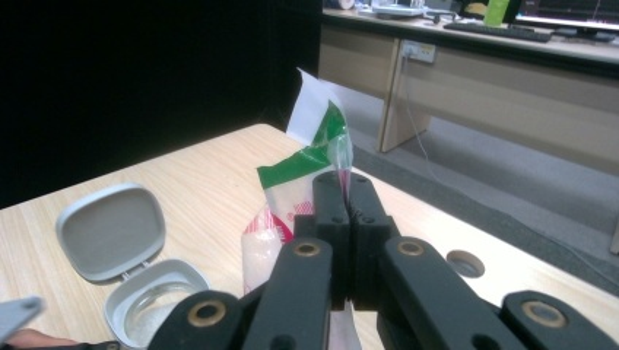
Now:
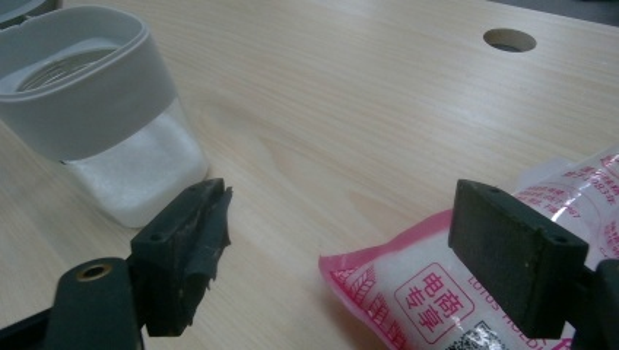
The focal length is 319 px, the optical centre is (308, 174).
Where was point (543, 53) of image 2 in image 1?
[487, 284]
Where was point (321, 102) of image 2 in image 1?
hidden
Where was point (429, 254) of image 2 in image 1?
out of view
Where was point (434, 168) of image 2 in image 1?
out of view
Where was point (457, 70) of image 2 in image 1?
hidden
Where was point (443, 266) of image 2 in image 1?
out of view
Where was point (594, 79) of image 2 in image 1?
hidden
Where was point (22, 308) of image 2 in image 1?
out of view
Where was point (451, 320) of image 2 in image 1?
out of view
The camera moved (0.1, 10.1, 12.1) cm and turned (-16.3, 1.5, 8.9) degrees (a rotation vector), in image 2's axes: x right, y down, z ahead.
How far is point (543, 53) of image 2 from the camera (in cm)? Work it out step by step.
Match in image 1: (487, 284)
Lens distortion: small
Corrected for the turn = (487, 284) rotated by (16.3, -1.5, -8.9) degrees = (476, 162)
Parallax in y = 162 - 53 = 109 px
Pixels from centre = 162 - 174 = -12 px
Depth = (focal length * move down - pixels from centre * move ahead) / parallax = (319 * 10.1 - (-12) * 12.1) / 109 = (3221.9 - (-145.2)) / 109 = 3367.1 / 109 = 30.9 cm
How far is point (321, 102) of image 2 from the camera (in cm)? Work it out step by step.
Match in image 1: hidden, so can't triangulate
Estimated depth ≈ 27.3 cm
